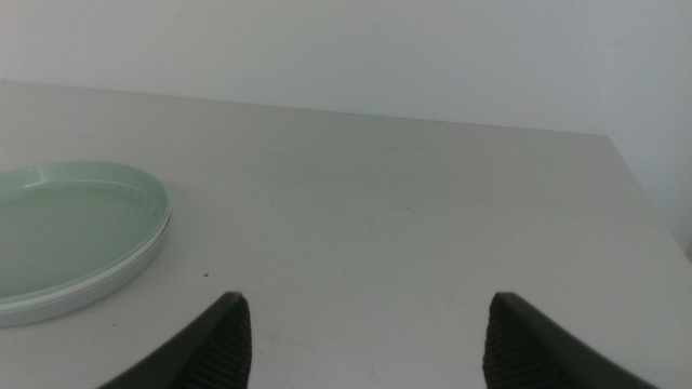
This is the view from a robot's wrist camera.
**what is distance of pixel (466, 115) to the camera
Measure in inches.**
Somewhere near 24.2 inches.

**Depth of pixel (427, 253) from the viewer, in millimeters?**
About 381 millimeters from the camera.

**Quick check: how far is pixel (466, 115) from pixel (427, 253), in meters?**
Around 0.291 meters, point to point.

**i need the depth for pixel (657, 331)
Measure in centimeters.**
Looks like 31.2 centimeters.

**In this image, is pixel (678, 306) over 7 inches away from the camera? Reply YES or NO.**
YES

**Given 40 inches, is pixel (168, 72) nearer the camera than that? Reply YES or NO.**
YES

